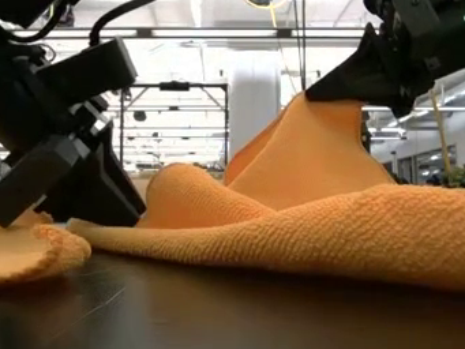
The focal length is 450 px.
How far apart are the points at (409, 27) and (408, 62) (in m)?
0.031
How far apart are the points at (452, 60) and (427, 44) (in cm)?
7.5
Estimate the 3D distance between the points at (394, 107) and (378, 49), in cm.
12.5
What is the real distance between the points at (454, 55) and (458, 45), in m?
0.008
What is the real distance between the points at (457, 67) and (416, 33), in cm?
10.0
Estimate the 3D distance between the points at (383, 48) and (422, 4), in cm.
6.3
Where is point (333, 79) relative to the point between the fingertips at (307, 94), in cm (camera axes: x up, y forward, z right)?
1.1, -1.7, 1.9
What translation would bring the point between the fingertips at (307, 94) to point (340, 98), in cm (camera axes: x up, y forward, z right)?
-0.5, -0.9, 2.8
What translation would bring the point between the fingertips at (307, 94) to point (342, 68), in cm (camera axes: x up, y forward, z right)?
2.0, -2.0, 2.7
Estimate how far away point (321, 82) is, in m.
0.399
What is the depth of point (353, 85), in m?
0.381
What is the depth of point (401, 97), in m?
0.464
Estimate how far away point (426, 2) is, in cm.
29.9
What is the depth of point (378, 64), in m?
0.375
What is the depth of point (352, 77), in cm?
38.5
